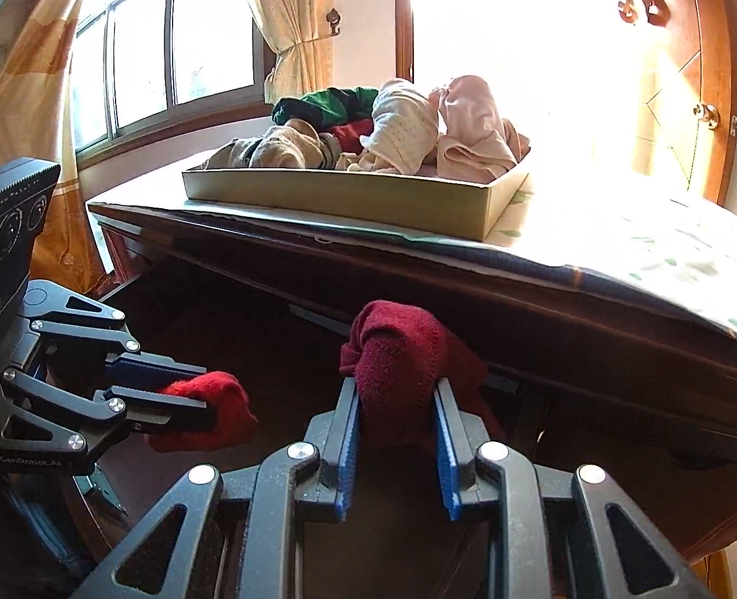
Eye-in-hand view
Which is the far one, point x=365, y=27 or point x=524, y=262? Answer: point x=365, y=27
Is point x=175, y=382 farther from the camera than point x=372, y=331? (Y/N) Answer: Y
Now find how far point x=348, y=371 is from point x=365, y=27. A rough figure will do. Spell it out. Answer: fifty-five inches
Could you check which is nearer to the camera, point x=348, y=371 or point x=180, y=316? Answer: point x=348, y=371
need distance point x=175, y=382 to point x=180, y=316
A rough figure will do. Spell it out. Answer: ten inches
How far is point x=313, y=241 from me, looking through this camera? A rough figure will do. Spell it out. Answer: seven inches
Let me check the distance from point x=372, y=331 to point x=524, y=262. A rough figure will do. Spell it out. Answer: three inches
